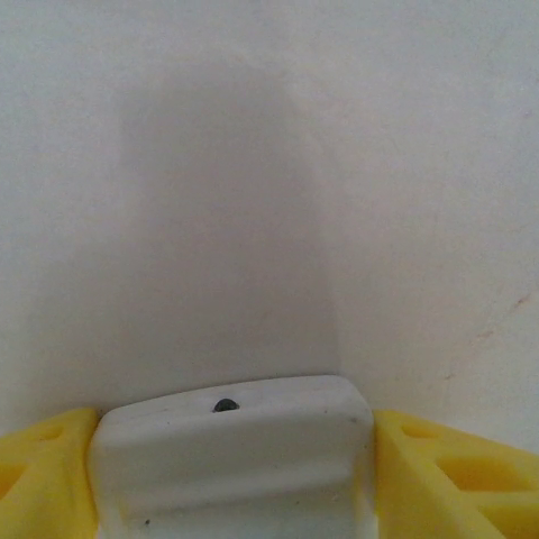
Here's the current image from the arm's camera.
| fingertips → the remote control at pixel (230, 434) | 0.016 meters |
